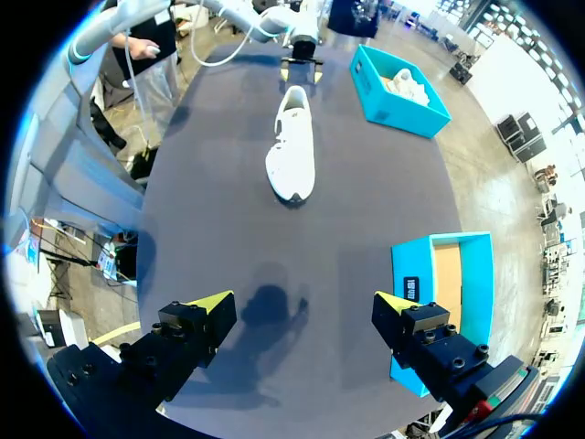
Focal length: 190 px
Looking at this photo, what's the depth of the empty box at pixel <411, 261>? (in centimetres)

It's roughly 36.7 centimeters from the lens.

Looking at this photo, what's the depth of the shoe at pixel <292, 147>? (in centimetres)

It's roughly 37.6 centimeters from the lens.

Looking at this photo, what's the depth of the point at <307, 356>? (in centimetres)

It's roughly 35.7 centimeters from the lens.

Looking at this photo, what's the depth of the point at <287, 118>? (in centimetres)

It's roughly 37.6 centimeters from the lens.

Looking at this photo, what's the depth of the point at <273, 305>? (in centimetres)

It's roughly 37.6 centimeters from the lens.

